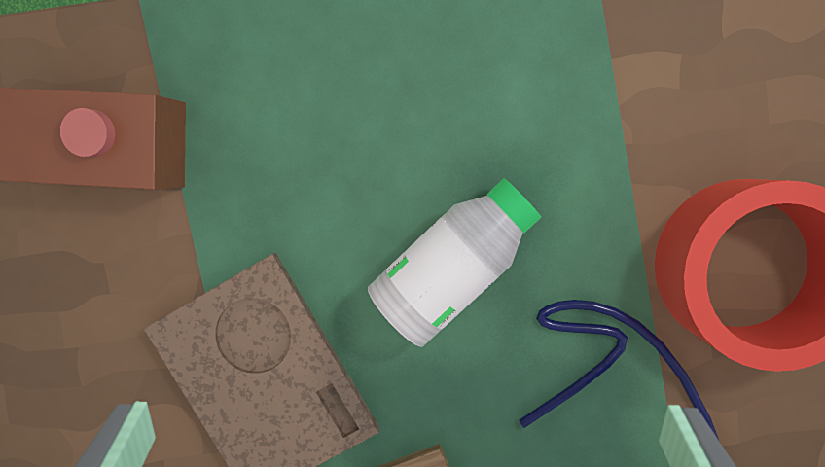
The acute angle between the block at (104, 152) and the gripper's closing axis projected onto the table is 3°.
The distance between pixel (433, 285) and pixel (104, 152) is 191 millimetres.
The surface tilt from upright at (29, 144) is 90°.
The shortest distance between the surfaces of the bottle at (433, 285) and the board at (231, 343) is 44 millimetres.
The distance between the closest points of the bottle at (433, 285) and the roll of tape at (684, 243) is 74 millimetres.
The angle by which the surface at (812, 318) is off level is 90°.
